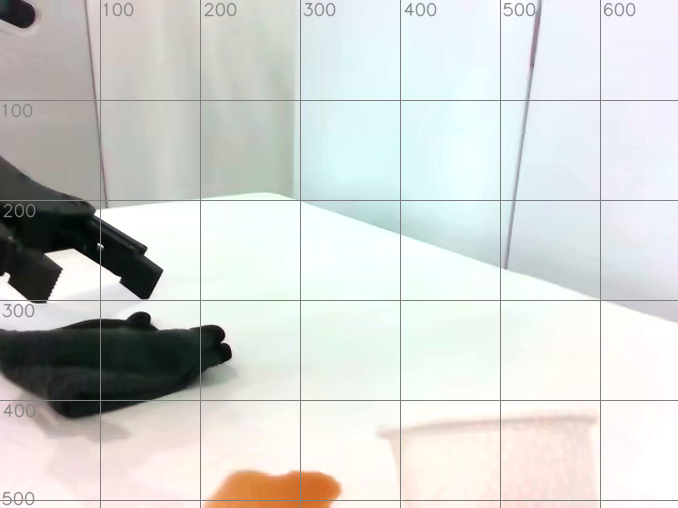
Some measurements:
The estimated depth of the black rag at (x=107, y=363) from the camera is 0.351 m.
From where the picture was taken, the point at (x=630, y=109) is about 0.509 m away.
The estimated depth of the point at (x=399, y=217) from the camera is 0.731 m.
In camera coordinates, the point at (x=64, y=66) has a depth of 1.626 m.
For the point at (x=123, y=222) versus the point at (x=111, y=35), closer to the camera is the point at (x=123, y=222).
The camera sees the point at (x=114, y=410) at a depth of 0.342 m.
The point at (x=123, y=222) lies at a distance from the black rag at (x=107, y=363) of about 0.399 m.
